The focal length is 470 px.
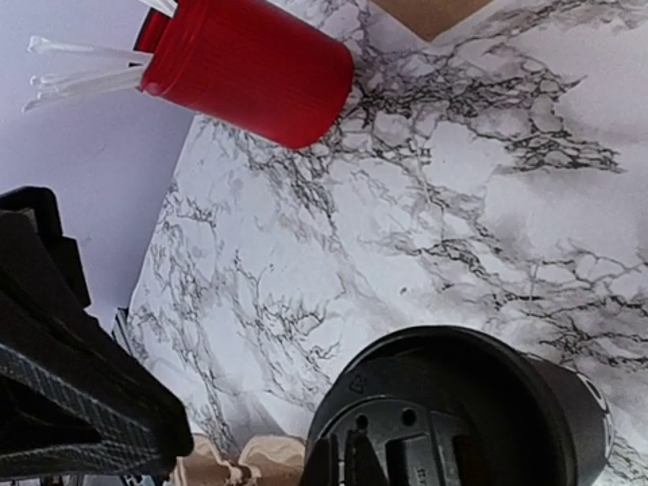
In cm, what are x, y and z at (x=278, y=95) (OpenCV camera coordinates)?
(-3.4, -11.0, 33.5)

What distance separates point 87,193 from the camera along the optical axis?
60.4 cm

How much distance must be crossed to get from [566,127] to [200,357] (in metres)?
0.393

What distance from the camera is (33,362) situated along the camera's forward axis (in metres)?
0.077

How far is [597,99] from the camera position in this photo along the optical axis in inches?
8.01

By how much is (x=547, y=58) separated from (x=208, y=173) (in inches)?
15.80

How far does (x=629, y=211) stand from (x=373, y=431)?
15.6 centimetres

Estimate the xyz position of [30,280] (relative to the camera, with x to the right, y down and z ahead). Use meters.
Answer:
(-0.068, 0.009, 0.094)

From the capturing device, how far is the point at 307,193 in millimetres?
375

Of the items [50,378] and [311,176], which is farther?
[311,176]

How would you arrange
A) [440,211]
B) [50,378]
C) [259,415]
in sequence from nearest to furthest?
[50,378], [440,211], [259,415]

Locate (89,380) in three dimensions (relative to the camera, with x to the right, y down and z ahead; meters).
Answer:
(-0.045, 0.027, 0.079)

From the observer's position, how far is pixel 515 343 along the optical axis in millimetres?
217

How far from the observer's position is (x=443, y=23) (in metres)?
0.286

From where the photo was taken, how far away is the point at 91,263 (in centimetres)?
64.2

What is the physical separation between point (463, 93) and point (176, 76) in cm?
19.1

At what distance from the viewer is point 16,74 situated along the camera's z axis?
1.627 feet

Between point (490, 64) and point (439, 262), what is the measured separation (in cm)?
12.6

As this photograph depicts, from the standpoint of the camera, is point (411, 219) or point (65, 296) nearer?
point (65, 296)

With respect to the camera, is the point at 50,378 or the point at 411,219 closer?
the point at 50,378

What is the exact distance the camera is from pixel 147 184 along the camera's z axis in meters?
0.651

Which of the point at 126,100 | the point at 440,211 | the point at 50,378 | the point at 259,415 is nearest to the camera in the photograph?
the point at 50,378

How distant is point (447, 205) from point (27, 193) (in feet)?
0.714
